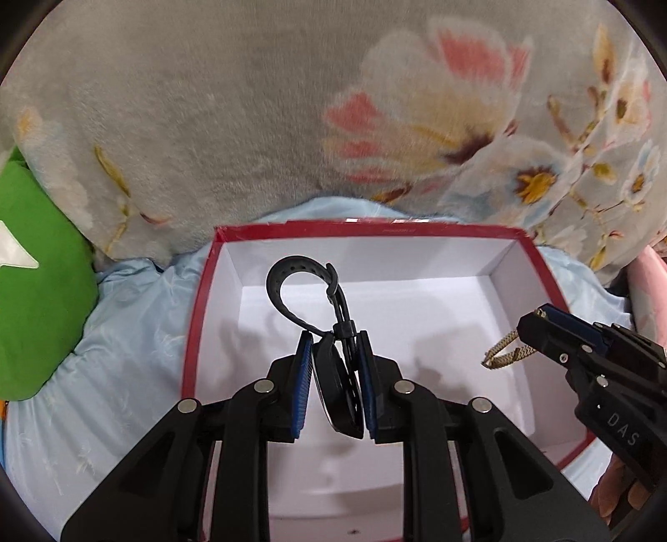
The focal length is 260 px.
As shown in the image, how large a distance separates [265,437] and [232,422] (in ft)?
0.04

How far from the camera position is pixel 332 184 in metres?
0.24

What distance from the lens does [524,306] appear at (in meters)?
0.23

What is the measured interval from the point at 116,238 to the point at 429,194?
15.34 inches

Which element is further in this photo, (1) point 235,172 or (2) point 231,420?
(1) point 235,172

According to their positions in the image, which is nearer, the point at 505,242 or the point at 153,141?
the point at 153,141

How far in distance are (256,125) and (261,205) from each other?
9.5 cm

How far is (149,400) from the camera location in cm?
17.7

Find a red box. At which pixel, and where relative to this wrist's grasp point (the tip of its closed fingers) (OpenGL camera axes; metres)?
(199, 317), offset (-0.094, 0.002, -0.032)

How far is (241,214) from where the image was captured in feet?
0.86

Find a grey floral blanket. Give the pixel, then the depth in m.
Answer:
(292,104), 0.167 m

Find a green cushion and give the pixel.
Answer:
(33,292)

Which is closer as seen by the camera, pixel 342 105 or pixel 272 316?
pixel 342 105

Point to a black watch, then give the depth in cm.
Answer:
(335,384), 10.0 cm

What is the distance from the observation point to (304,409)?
8.0 centimetres

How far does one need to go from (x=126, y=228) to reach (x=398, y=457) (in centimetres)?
38.2

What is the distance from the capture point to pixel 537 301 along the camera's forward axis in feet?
0.70

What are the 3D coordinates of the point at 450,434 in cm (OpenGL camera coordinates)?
(3.7, -5.2, -6.3)

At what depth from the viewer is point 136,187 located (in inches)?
7.66

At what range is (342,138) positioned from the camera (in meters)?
0.20

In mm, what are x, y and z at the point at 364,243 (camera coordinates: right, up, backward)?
(29, 25, -235)

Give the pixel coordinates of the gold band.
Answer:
(507, 358)
